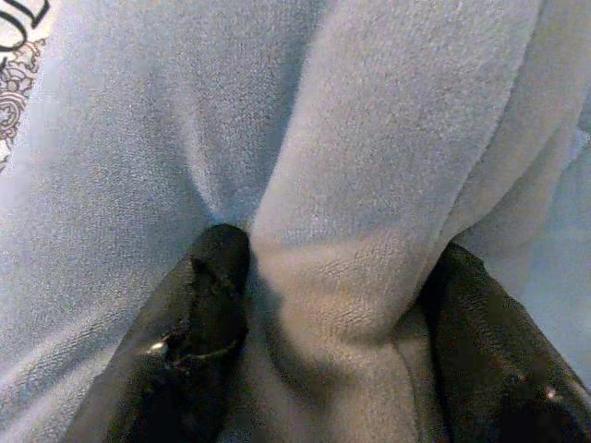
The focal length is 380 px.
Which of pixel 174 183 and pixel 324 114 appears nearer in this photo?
pixel 324 114

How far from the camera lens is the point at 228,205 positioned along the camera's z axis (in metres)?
0.092

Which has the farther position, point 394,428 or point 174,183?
point 174,183

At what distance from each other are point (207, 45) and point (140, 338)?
5.8 centimetres

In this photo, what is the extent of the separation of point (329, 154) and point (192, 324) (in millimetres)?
39

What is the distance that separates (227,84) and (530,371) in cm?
7.6

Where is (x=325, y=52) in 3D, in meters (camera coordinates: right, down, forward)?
(0.006, -0.031, 0.068)

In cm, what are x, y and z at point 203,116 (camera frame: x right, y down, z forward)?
(-2.0, -2.3, 8.4)

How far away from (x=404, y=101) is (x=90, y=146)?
0.070 meters

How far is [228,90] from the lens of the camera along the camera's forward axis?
8.0 centimetres

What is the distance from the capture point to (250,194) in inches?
3.55

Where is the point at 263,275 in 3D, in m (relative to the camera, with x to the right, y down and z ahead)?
(-0.007, 0.012, 0.085)

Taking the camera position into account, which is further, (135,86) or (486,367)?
(135,86)

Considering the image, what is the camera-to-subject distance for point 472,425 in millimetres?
65

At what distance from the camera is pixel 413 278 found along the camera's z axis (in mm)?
72

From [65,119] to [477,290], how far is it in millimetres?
96

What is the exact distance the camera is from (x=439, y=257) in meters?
0.075

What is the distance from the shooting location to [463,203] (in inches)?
2.69

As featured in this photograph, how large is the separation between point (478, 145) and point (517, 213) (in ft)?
0.129

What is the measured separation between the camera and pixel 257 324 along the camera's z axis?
8.4 cm

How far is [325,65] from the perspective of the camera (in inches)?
2.70
